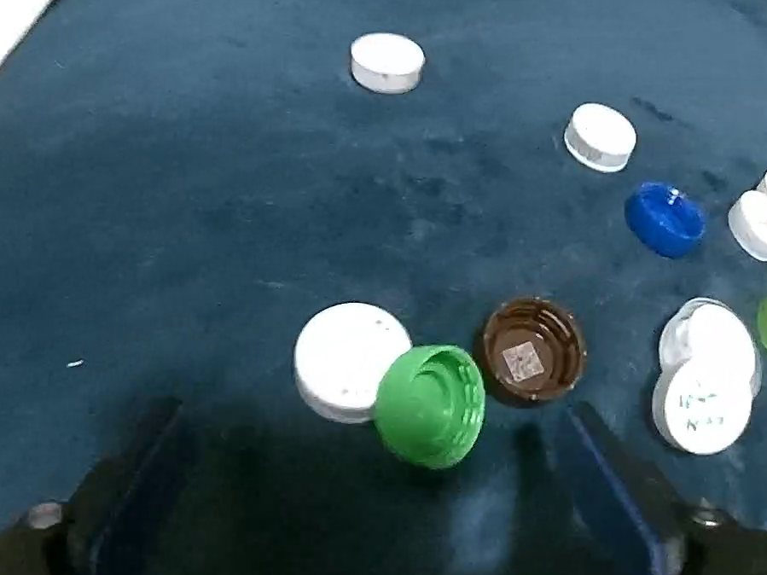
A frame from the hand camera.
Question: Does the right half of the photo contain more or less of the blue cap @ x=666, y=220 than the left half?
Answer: More

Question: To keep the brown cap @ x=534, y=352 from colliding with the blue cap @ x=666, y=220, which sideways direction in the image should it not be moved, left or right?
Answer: Right

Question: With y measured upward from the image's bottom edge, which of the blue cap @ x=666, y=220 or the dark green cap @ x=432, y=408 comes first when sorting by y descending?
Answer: The blue cap

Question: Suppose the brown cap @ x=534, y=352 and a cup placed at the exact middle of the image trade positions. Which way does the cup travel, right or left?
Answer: Right

